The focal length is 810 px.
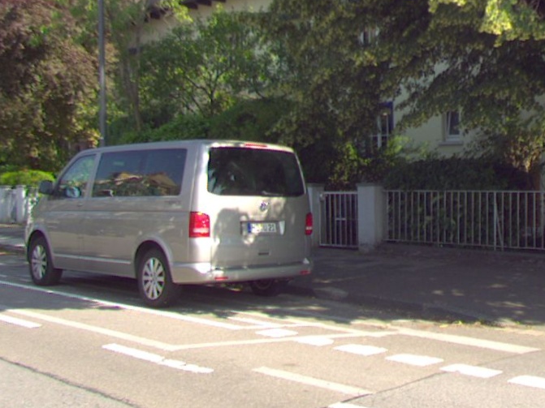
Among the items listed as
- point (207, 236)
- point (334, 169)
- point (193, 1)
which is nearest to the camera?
point (207, 236)

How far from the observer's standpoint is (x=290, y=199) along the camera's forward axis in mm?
9975

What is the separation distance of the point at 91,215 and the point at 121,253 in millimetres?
898

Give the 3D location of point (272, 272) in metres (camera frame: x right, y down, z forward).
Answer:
(0.04, 0.78, 9.69)

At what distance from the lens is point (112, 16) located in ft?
62.7

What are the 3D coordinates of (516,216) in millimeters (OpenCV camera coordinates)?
(4068, 210, 13134)

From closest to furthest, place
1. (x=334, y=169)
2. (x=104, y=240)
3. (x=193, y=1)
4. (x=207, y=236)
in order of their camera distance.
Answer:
1. (x=207, y=236)
2. (x=104, y=240)
3. (x=334, y=169)
4. (x=193, y=1)

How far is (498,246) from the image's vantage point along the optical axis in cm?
1280

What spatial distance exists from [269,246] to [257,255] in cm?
20

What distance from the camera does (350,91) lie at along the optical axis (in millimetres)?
14208

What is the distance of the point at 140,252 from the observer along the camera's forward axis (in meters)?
10.1

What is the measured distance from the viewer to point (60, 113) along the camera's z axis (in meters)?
27.0

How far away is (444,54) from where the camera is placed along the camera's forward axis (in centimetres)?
1040

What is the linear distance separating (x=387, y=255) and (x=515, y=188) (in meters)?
2.45

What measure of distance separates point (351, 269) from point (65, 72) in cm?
1642

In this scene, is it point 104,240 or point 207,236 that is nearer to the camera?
point 207,236

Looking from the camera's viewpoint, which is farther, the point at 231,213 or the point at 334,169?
the point at 334,169

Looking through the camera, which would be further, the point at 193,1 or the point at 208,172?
the point at 193,1

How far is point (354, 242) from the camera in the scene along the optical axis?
56.5ft

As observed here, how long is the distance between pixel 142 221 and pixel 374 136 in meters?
5.49

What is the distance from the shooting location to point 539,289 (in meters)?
10.0

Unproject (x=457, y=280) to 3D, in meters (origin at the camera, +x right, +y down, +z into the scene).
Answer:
(2.55, 1.02, 10.92)

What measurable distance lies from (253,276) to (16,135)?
1884 centimetres
